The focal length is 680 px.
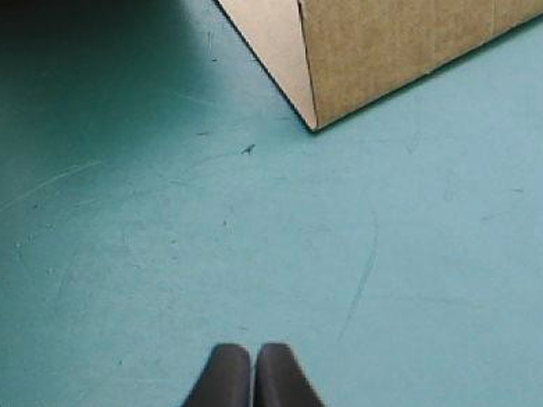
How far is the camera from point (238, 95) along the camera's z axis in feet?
0.877

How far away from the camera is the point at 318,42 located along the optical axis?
245 millimetres

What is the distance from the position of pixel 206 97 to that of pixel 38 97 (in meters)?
0.063

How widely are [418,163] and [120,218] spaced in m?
0.114

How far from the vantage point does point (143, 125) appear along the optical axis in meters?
0.257

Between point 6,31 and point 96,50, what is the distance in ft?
0.118

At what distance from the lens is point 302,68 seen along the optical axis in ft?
0.904

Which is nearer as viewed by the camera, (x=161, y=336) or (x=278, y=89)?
(x=161, y=336)

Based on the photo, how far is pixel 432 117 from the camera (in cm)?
27.3

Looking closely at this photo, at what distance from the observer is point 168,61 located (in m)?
0.270

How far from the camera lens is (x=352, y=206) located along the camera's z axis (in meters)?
0.252

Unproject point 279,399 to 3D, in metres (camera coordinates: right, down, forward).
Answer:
(0.001, 0.028, 0.097)

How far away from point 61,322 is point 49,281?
0.015 metres

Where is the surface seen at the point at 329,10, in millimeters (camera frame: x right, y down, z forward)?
(20, -67, 241)

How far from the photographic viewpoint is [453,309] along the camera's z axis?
0.240 meters

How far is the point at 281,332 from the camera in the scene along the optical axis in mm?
230

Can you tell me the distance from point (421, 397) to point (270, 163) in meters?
0.098

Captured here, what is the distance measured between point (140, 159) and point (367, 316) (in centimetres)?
9.9

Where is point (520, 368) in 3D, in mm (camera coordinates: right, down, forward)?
(83, 55, 234)
